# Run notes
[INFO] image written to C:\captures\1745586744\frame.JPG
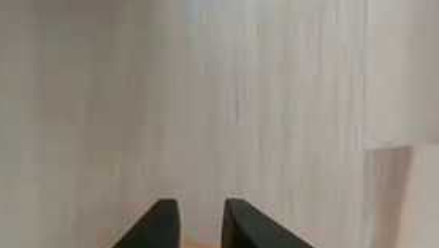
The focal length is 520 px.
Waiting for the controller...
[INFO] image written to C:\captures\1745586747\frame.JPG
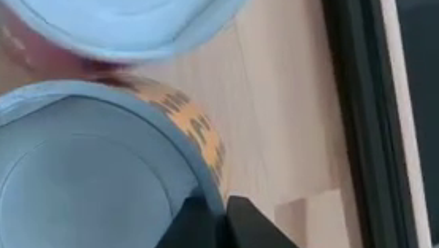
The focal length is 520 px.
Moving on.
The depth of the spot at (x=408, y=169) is 27.9 centimetres.
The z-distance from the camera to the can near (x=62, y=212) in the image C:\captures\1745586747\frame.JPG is 11.2 centimetres.
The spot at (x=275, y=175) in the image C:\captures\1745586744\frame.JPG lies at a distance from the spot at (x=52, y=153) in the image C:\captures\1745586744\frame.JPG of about 6.7 centimetres.
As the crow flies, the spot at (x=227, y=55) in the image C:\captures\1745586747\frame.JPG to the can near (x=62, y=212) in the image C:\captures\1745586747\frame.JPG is 13.5 centimetres.
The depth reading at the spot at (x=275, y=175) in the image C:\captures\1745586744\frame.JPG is 15.9 centimetres.
